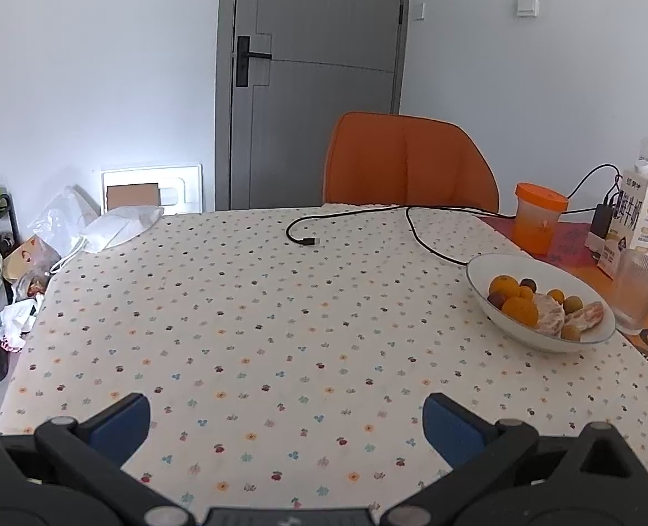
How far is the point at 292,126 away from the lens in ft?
6.09

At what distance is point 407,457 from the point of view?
0.901ft

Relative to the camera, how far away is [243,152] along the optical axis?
1835mm

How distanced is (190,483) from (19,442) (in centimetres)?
19.2

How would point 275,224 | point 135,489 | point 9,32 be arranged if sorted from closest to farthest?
point 135,489 < point 275,224 < point 9,32

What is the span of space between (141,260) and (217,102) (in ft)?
4.59

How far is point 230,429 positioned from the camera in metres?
0.28

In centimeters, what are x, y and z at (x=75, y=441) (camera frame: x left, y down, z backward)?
(5.4, 3.8, -7.3)

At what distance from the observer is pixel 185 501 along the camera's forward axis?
0.726 ft

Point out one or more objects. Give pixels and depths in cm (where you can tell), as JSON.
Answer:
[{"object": "shallow white oval plate", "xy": [511, 330], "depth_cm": 40.8}, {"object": "grey door", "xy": [313, 66], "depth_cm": 176.0}, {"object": "black cable", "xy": [427, 247]}, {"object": "orange upholstered chair", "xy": [411, 161], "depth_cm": 102.2}, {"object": "bench", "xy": [271, 316], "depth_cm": 42.2}]

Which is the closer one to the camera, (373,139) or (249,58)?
(373,139)

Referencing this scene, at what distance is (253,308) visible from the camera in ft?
1.42

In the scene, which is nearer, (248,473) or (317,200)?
(248,473)

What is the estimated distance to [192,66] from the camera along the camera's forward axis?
1.60m

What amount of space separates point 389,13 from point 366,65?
30.8cm

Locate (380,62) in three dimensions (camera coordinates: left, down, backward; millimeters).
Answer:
(-290, -984, -1849)

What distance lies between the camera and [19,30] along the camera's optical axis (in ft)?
4.03

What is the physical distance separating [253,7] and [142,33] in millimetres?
487
